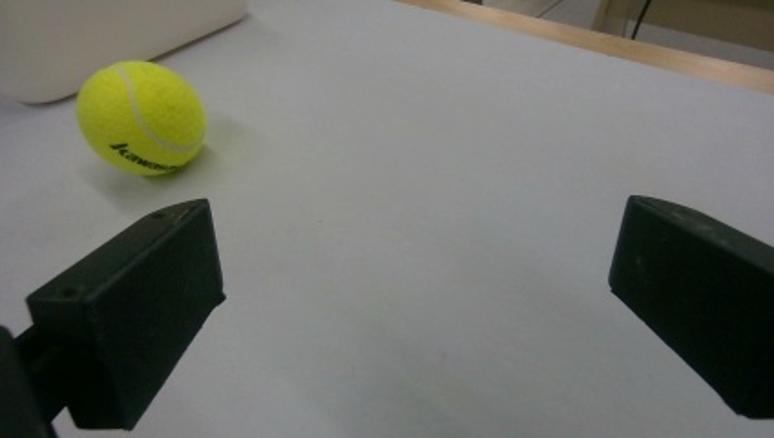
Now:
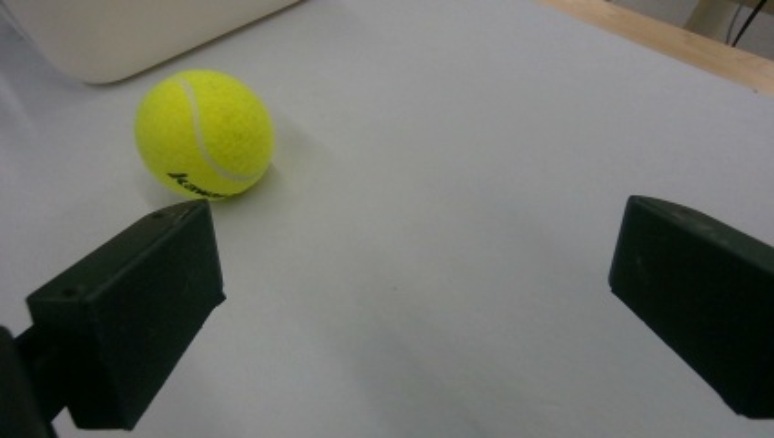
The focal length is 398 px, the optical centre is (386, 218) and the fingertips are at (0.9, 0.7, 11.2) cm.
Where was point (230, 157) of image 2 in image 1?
[165, 126]
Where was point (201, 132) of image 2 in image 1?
[137, 104]
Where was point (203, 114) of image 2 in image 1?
[137, 89]
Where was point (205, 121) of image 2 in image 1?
[140, 95]
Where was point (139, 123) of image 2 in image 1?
[80, 104]
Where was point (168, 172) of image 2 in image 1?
[110, 144]
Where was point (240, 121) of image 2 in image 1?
[171, 96]
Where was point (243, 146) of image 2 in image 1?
[176, 117]
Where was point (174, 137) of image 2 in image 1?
[112, 110]
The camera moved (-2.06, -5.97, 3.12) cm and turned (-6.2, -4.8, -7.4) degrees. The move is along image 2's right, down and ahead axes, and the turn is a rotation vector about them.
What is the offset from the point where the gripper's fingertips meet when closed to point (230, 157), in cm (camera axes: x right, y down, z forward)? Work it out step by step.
Same point in image 1: (165, 126)
Lens distortion: small
Corrected for the turn = (165, 126) rotated by (6.2, 4.8, 7.4) degrees = (216, 58)
Parallax in y = 58 - 157 = -99 px
Pixels from centre = 58 - 218 = -160 px
Depth = (focal length * move down - pixels from centre * move ahead) / parallax = (398 * (-5.97) - (-160) * 3.12) / (-99) = (-2376.06 - (-499.2)) / (-99) = -1876.86 / (-99) = 19.0 cm
Right of the camera = (x - centre x) * depth / focal length = (230 - 386) * 19.0 / 398 = -7.4 cm
Down from the camera = (y - centre y) * depth / focal length = (157 - 218) * 19.0 / 398 = -2.9 cm
Offset = (right, down, depth) - fingertips = (-7.4, -2.9, 19.0) - (0.9, 0.7, 11.2) = (-8.3, -3.6, 7.8) cm
Between the fingers? no
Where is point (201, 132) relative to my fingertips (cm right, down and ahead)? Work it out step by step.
Same point in image 1: (137, 104)
Lens distortion: small
Corrected for the turn = (137, 104) rotated by (6.2, 4.8, 7.4) degrees = (191, 33)
Parallax in y = 33 - 132 = -99 px
Pixels from centre = 33 - 218 = -185 px
Depth = (focal length * move down - pixels from centre * move ahead) / parallax = (398 * (-5.97) - (-185) * 3.12) / (-99) = (-2376.06 - (-577.2)) / (-99) = -1798.86 / (-99) = 18.2 cm
Right of the camera = (x - centre x) * depth / focal length = (201 - 386) * 18.2 / 398 = -8.5 cm
Down from the camera = (y - centre y) * depth / focal length = (132 - 218) * 18.2 / 398 = -3.9 cm
Offset = (right, down, depth) - fingertips = (-8.5, -3.9, 18.2) - (0.9, 0.7, 11.2) = (-9.4, -4.6, 7.0) cm
Between the fingers? no
